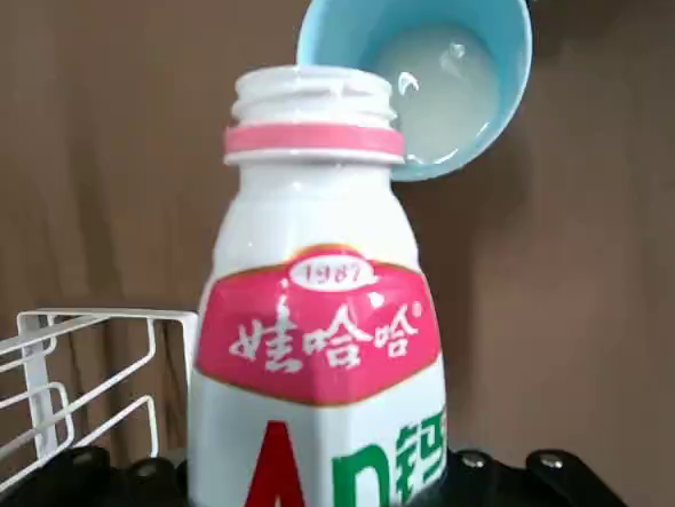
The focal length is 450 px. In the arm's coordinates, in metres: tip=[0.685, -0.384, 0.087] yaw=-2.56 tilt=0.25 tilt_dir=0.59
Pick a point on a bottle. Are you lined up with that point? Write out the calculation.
Bottle: pixel (315, 367)
Going straight down, the gripper lands at: (396, 342)
Gap right in the image ≈ 0.017 m, after correcting for the viewing angle (in raw pixels, the point is left of the landing spot)
Gap up in the image ≈ 0.041 m, after correcting for the viewing angle (in raw pixels, the point is below the landing spot)
Image right, in the arm's axes = (cos(yaw), sin(yaw)) = (cos(-2.56), sin(-2.56)) = (-0.836, -0.549)
Image up, in the arm's axes = (-sin(yaw), cos(yaw)) = (0.549, -0.836)
Move = gap right * image right + gap up * image up = 0.017 * (-0.836, -0.549) + 0.041 * (0.549, -0.836) = (0.008, -0.044) m
Goal = tip + move = (0.685, -0.384) + (0.008, -0.044) = (0.693, -0.428) m
Length of the move = sqrt(0.008^2 + (-0.044)^2) = 0.045 m
Lined up (within 0.02 m)? 0.045 >= 0.02, so no
